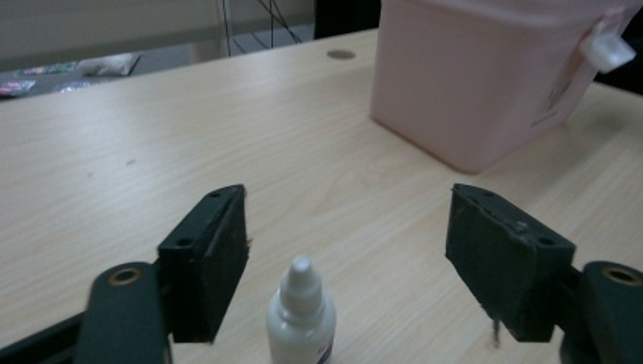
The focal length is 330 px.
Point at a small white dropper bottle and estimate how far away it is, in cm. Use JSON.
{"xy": [301, 319], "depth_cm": 12.8}
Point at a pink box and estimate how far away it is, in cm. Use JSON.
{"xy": [469, 84], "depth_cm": 26.8}
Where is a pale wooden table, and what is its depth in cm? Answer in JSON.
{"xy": [152, 152], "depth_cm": 31.2}
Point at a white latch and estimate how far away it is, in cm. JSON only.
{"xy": [610, 49], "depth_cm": 26.5}
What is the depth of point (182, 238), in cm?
7.0
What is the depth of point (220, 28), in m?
1.569
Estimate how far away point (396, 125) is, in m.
0.352
